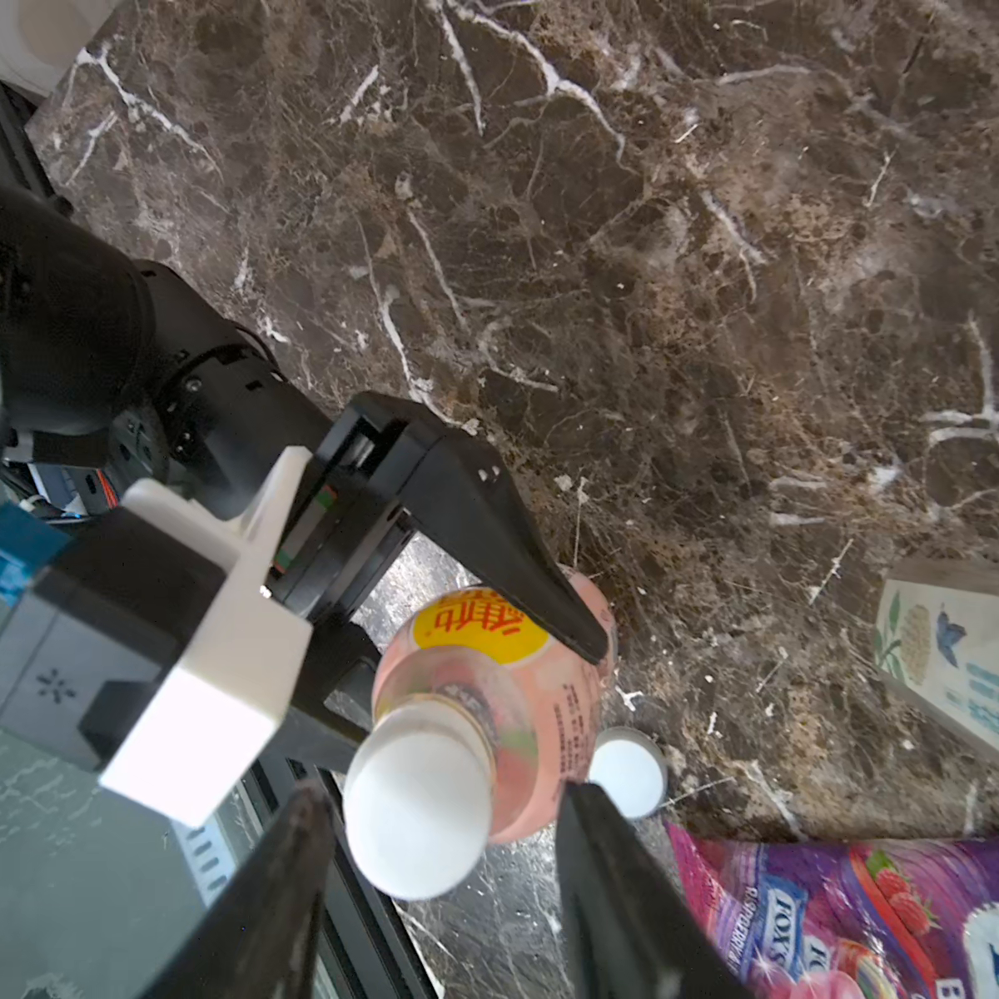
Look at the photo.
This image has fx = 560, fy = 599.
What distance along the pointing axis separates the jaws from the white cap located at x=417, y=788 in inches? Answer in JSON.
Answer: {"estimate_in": 0.5}
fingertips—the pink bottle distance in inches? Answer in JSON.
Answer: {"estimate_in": 1.6}
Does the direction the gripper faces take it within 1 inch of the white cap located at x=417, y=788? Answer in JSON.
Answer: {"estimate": true}
